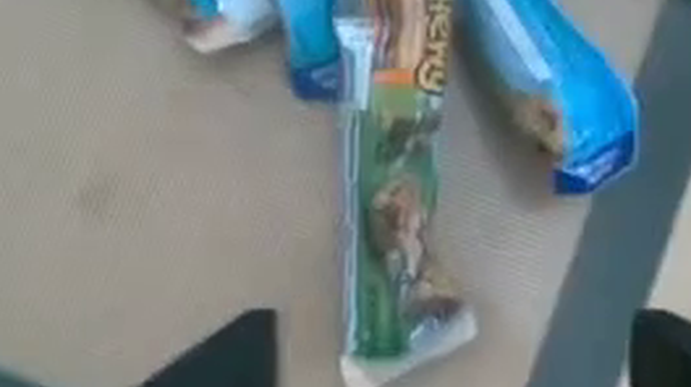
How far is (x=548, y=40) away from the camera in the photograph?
23.0 cm

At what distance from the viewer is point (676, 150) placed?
0.854 feet

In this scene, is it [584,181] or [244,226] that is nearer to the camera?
[584,181]

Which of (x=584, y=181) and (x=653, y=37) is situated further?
(x=653, y=37)

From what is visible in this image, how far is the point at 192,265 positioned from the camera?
0.842 ft

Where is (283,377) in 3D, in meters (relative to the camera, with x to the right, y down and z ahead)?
(-0.018, 0.056, 0.253)

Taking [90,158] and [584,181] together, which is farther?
[90,158]

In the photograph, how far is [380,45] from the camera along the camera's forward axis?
0.725 ft

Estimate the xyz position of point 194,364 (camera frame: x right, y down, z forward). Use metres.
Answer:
(-0.016, 0.018, 0.090)

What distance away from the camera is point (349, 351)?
0.247m

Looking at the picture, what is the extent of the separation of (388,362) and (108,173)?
10.2cm

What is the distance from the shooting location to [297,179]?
25.9cm

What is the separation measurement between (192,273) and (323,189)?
0.047m

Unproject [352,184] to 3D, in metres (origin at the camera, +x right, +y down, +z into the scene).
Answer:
(0.002, -0.002, 0.232)

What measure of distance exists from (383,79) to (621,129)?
68 millimetres

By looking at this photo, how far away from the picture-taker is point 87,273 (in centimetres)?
25.6

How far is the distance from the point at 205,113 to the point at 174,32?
2.7cm

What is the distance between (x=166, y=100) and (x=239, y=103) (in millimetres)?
22

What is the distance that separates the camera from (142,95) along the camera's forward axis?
26.2cm

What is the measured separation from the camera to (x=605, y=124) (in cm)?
23.0

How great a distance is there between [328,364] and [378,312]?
32mm
